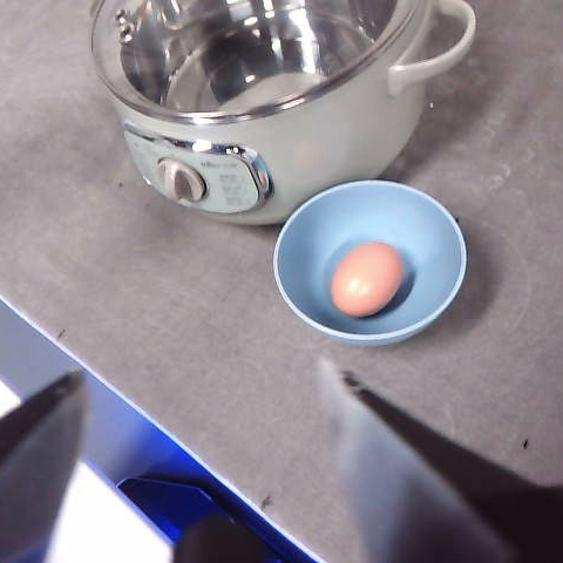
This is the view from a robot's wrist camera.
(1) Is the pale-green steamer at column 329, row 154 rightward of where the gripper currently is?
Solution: yes
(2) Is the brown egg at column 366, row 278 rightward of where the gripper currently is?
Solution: yes
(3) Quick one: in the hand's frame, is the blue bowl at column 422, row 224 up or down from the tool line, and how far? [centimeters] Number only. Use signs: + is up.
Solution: -2.4
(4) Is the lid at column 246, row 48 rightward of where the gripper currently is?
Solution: yes
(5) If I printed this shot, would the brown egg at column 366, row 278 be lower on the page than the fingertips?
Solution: no
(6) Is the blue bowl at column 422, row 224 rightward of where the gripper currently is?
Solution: yes
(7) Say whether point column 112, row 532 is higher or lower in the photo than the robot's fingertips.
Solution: lower
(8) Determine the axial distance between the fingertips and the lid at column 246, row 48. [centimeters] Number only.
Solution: 42.8
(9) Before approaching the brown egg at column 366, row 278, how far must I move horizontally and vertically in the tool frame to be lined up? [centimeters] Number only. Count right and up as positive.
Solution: [10.7, -5.6]
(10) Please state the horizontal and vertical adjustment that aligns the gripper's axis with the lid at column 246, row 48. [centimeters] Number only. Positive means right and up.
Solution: [3.7, 9.5]
